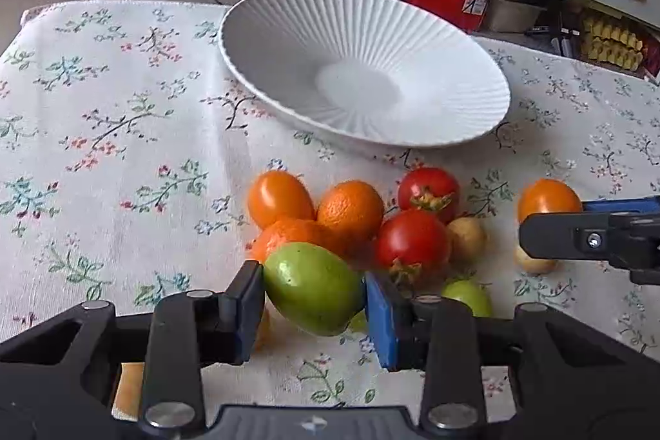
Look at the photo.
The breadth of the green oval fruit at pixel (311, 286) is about 3.2 cm.
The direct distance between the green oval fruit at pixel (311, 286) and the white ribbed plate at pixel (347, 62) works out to 26.1 cm.
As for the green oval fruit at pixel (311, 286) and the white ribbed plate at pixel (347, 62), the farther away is the white ribbed plate.
